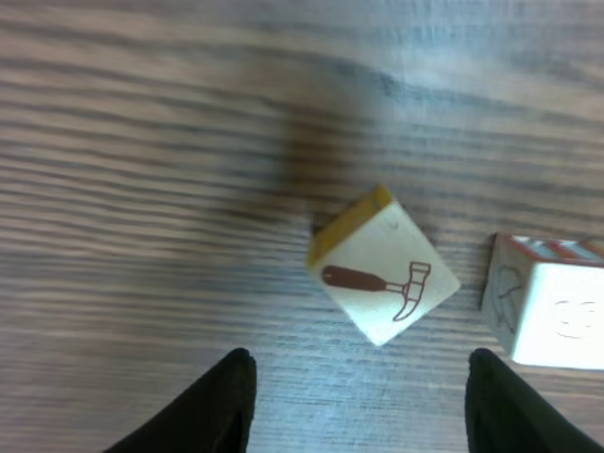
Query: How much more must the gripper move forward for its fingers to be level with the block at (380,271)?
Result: 0.020 m
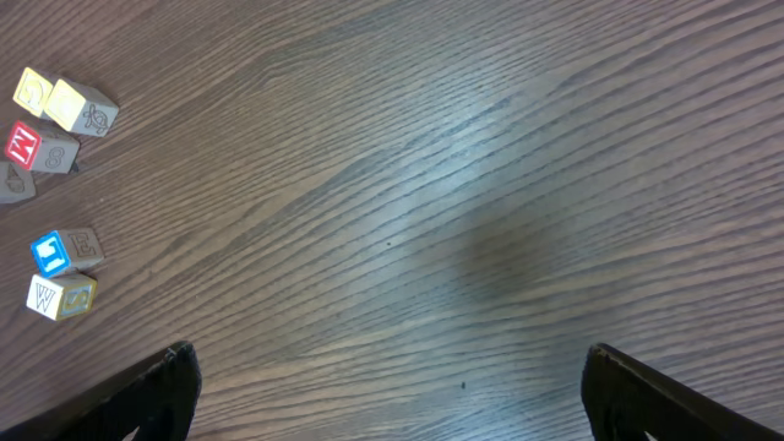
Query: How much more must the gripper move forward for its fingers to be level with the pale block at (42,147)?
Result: 0.229 m
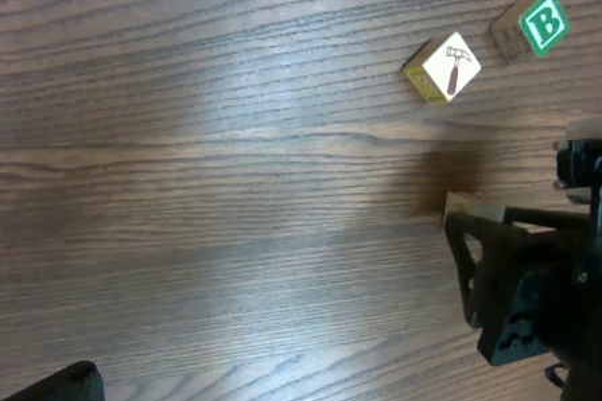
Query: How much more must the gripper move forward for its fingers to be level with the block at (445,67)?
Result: 0.212 m
